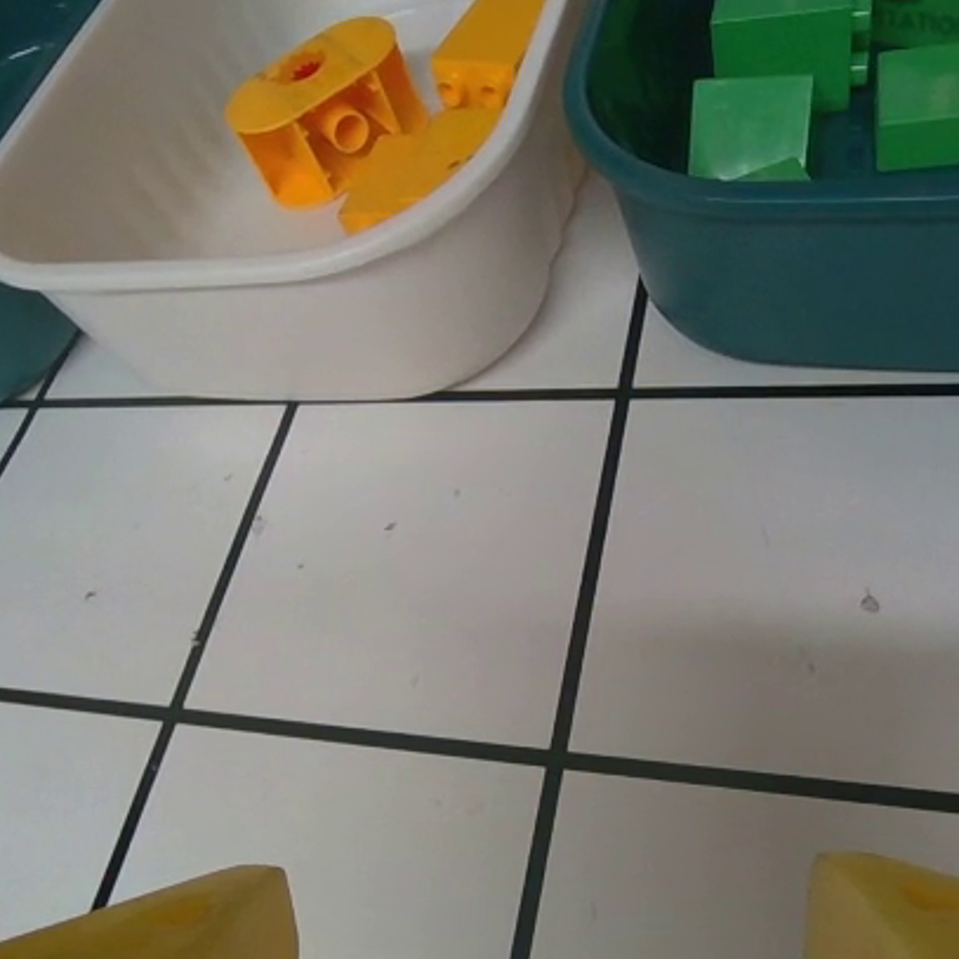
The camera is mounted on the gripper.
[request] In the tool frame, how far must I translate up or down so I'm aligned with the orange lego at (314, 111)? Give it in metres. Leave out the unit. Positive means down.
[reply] -0.071
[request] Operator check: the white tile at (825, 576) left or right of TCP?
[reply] right
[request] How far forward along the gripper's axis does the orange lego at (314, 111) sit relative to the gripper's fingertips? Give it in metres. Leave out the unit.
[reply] 0.264
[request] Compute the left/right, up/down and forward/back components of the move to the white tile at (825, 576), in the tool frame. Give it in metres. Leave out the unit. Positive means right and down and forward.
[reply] 0.064, 0.020, 0.115
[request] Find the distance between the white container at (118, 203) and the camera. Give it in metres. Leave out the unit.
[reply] 0.296
